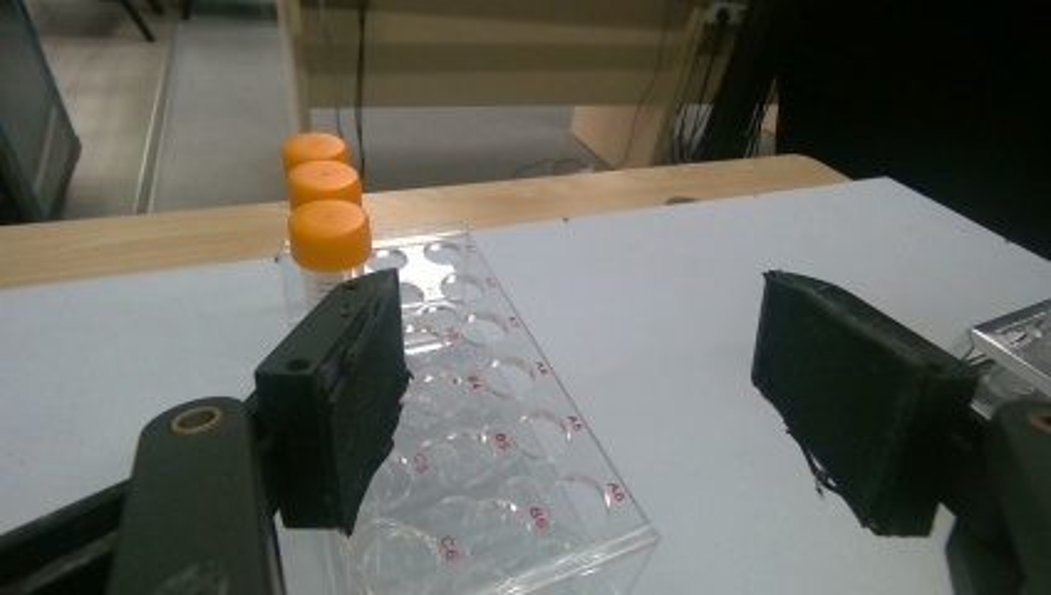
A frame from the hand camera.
If the robot kept only the right half of the image, would the orange-capped tube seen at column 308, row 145 still be visible?
Options: no | yes

no

If the robot was trying to centre the orange cap seen at column 330, row 236, did its aim overshoot to the right?
Options: yes | no

yes

Suppose a robot drags the orange-capped tube a little to the left. Relative to the image, is that away from the centre or toward the centre?
Options: toward the centre | away from the centre

away from the centre

